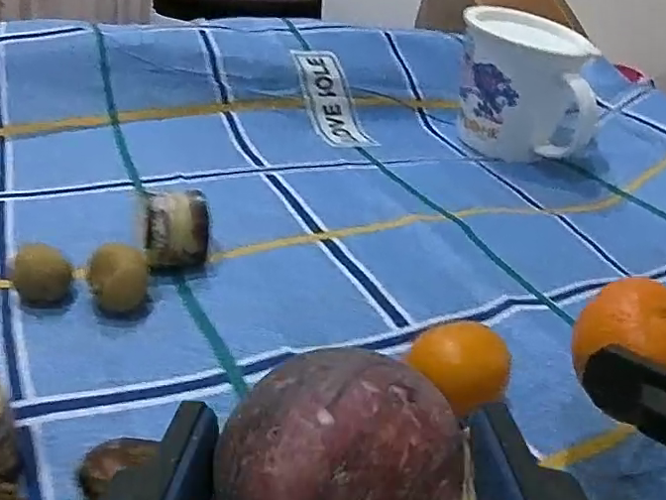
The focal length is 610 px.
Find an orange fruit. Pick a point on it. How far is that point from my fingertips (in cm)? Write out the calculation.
Where the fingertips would meet: pixel (337, 418), depth: about 13.1 cm
Orange fruit: pixel (467, 361), depth: about 19.8 cm
Ahead = object depth - fingertip depth = 19.8 - 13.1 = 6.7 cm
Right of the fingertips: about 4.3 cm
Down from the fingertips: about -0.1 cm
Distance = sqrt(ahead^2 + right^2 + down^2) = sqrt(6.7^2 + 4.3^2 + (-0.1)^2) = 8.0 cm
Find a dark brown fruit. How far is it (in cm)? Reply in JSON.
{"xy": [345, 459], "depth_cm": 9.8}
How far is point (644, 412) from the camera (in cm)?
14.0
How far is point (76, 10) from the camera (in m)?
1.91
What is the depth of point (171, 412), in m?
0.19
